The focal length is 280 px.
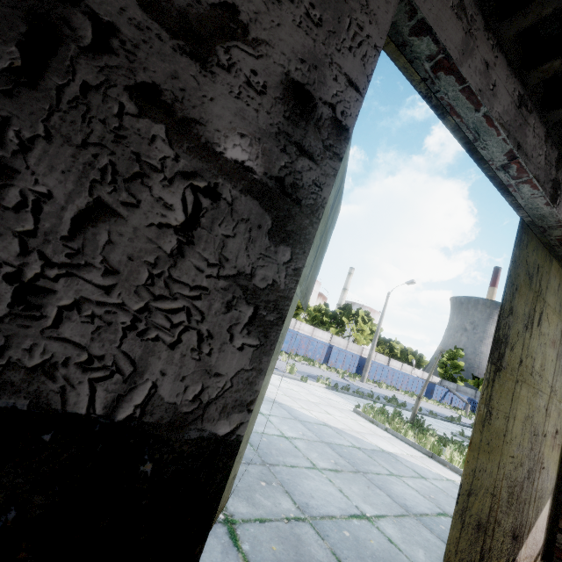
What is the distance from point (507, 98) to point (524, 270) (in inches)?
76.5

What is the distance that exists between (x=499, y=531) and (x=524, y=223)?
353 cm

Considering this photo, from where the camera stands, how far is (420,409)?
18.0m

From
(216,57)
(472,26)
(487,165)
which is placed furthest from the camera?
(487,165)

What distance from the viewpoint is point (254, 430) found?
5023 mm

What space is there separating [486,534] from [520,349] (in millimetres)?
2037

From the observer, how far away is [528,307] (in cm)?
340

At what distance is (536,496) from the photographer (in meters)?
3.69

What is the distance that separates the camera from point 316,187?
4.66ft

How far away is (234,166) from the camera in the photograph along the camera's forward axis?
1.20m

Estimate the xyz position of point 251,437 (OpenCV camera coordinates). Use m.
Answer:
(-0.49, 2.61, 4.68)

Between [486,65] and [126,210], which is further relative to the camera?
[486,65]

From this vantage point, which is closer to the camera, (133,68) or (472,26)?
(133,68)

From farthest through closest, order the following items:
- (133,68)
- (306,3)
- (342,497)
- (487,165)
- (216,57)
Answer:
(342,497), (487,165), (306,3), (216,57), (133,68)

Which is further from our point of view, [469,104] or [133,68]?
[469,104]

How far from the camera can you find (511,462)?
130 inches

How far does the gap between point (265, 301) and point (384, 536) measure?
12.2 ft

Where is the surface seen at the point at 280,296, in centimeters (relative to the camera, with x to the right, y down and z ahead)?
(0, 7, 133)

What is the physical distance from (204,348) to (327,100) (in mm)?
1352

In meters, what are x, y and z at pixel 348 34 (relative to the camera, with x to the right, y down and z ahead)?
(0.36, -1.31, 1.50)

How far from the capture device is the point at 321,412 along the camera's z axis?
328 inches

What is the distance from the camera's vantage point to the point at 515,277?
321cm

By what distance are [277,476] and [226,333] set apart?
3.50 m
